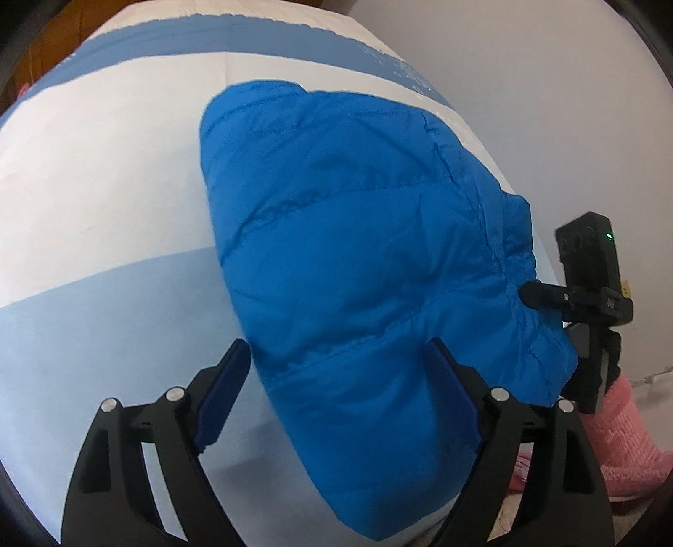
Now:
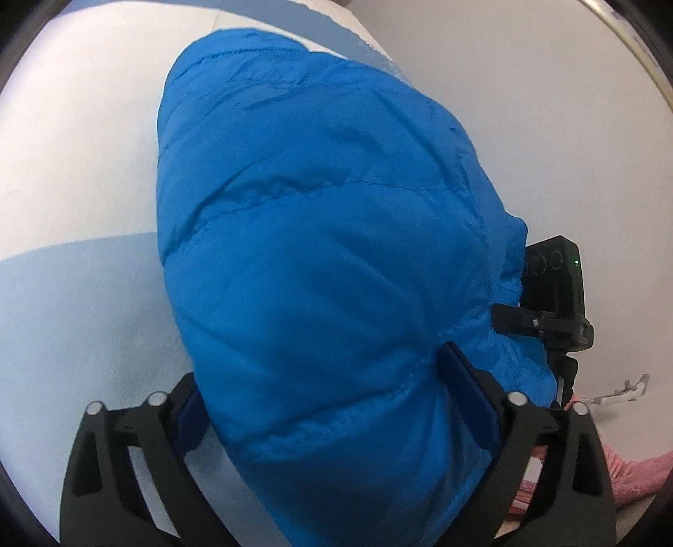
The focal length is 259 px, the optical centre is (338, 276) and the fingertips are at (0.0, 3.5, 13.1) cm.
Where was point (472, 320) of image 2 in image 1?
[469, 283]
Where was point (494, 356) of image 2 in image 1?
[502, 318]
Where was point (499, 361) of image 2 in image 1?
[507, 326]
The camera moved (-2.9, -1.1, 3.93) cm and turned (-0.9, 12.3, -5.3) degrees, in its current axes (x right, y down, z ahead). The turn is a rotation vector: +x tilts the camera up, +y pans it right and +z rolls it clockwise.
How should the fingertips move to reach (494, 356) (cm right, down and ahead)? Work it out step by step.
Match in image 1: (502, 318)
Lens distortion: too large to triangulate
Depth ~ 12.2 cm
Right of the camera ~ 8.9 cm
Down from the camera ~ 4.5 cm
Offset = (right, down, depth) - fingertips = (8.9, 4.5, 12.2) - (0.0, 3.5, 13.1) = (8.9, 1.0, -0.9) cm
Between the fingers? no
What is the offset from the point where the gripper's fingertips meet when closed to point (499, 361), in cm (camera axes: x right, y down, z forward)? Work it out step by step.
Match in image 1: (507, 326)
Lens distortion: too large to triangulate
Depth ~ 12.2 cm
Right of the camera ~ 9.3 cm
Down from the camera ~ 4.9 cm
Offset = (right, down, depth) - fingertips = (9.3, 4.9, 12.2) - (0.0, 3.5, 13.1) = (9.3, 1.4, -0.9) cm
Between the fingers? no
